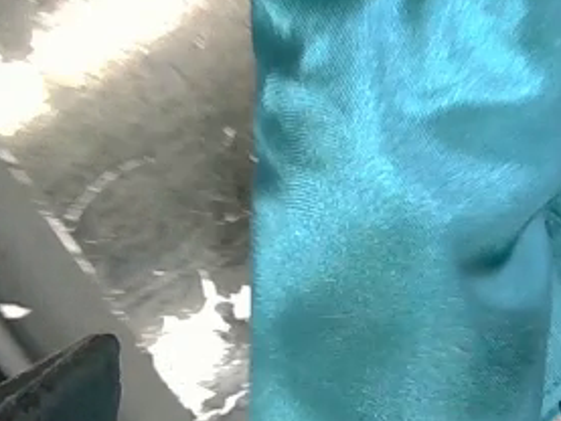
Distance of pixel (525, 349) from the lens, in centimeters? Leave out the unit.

14.7

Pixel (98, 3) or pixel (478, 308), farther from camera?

pixel (98, 3)

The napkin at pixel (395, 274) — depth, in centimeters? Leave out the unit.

14.6

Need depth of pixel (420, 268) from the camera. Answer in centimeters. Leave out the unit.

14.4

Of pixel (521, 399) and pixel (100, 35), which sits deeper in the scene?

pixel (100, 35)

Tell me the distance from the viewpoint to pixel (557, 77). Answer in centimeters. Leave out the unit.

14.0

